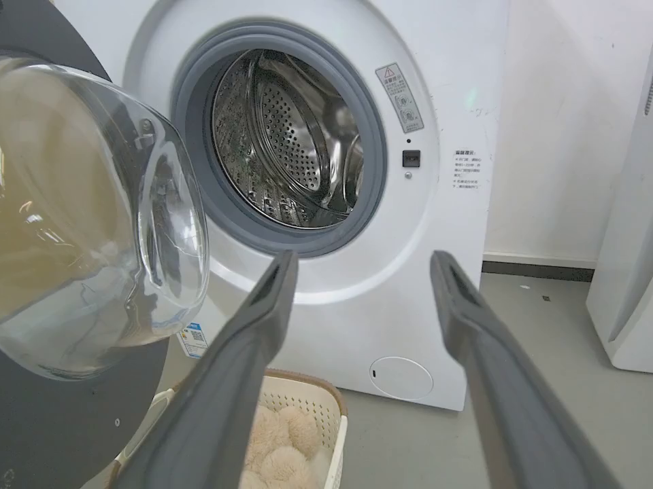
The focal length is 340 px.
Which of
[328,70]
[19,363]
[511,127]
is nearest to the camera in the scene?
[19,363]

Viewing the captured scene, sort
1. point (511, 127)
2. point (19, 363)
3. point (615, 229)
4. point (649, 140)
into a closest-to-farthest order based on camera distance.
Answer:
point (19, 363), point (649, 140), point (615, 229), point (511, 127)

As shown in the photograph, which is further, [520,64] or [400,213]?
[520,64]

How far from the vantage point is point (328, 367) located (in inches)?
25.19

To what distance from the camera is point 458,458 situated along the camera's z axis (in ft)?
1.770

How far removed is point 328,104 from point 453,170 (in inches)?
19.67

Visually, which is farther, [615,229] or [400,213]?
[615,229]

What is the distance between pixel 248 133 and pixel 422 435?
78.5cm

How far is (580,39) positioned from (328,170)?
2.110 ft

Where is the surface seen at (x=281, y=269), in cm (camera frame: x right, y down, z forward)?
(-1.3, 0.7, 10.1)

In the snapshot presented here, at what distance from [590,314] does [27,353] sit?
38.90 inches

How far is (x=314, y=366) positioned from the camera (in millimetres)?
652

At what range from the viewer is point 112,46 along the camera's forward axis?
1.583ft

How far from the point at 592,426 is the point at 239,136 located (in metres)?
0.959

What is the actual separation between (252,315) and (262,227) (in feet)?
1.732

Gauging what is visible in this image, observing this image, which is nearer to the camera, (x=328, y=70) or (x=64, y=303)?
(x=64, y=303)

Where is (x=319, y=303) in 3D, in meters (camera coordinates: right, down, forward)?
(-0.011, 0.099, 0.568)

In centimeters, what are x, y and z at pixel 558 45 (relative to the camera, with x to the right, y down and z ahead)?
(51.7, -44.6, 68.1)

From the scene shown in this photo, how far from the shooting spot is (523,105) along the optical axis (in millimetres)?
757

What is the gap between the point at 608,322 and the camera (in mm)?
641

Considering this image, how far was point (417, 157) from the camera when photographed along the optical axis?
16.26 inches

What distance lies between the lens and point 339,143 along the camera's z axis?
82.8 centimetres

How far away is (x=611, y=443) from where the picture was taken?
50.8 cm
